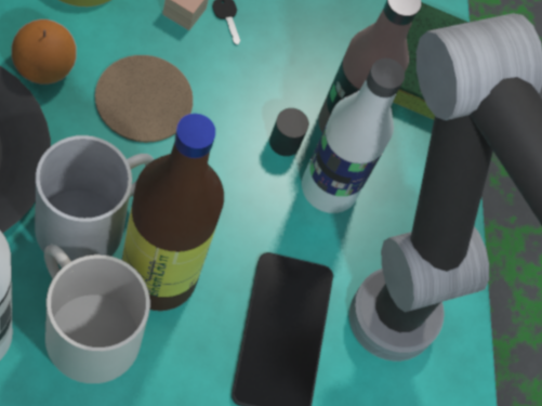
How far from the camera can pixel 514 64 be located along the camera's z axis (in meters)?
0.938

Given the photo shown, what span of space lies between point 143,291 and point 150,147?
0.212 meters

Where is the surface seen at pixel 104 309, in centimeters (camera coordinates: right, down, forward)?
(-15.8, 10.1, 121.2)

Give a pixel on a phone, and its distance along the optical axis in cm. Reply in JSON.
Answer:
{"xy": [282, 336], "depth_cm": 122.7}

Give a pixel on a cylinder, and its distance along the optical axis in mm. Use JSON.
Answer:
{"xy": [289, 131], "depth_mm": 1281}

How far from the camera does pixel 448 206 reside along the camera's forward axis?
40.98 inches

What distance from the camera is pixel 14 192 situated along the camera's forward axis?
123.7cm

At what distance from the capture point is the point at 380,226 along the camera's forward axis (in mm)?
1304

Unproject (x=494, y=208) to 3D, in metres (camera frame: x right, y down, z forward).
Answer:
(0.382, 0.009, 2.181)

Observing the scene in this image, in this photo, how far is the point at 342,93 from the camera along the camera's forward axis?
125.8cm

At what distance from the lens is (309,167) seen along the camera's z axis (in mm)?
1271

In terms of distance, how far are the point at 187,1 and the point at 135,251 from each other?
32.8 cm

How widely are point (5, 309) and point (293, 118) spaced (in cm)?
36.6

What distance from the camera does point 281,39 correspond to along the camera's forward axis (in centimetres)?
137.6

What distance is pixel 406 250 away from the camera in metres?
1.098

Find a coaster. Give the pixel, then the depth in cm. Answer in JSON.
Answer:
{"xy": [143, 97], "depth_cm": 131.3}
